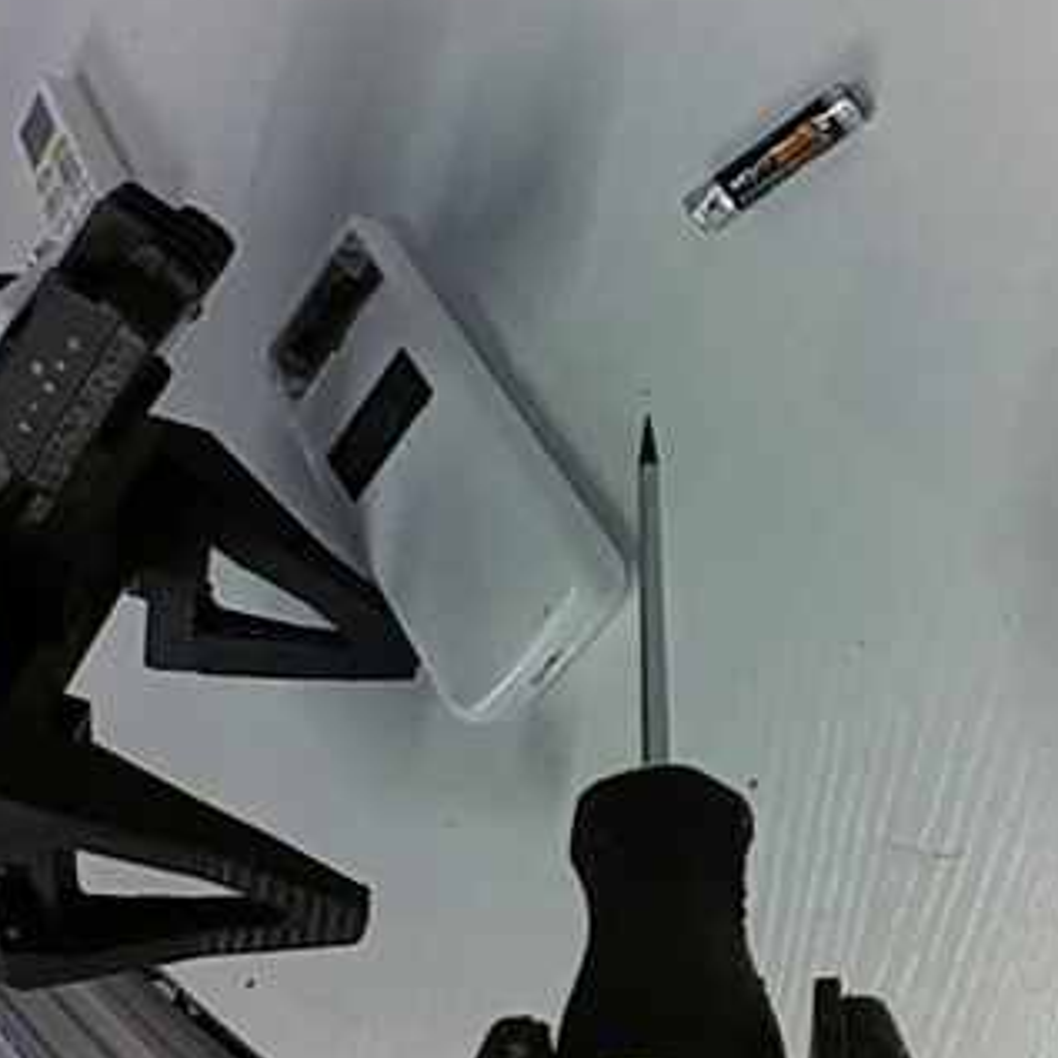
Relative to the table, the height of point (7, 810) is 12.2 centimetres.
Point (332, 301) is 1.6 centimetres above the table.
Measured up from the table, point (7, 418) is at 12.1 centimetres.
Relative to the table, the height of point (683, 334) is 0.0 centimetres.
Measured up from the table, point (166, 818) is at 9.5 centimetres.
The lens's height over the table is 20.2 centimetres.
